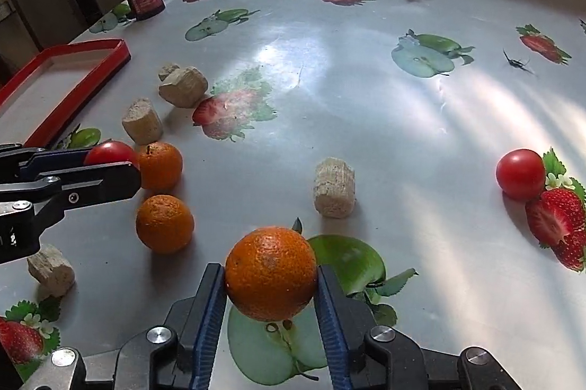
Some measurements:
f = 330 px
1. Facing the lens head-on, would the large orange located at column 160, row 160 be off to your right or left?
Right
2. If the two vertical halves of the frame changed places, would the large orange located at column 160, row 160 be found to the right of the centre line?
Yes
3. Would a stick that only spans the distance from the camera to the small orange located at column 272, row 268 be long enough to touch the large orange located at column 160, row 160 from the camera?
No
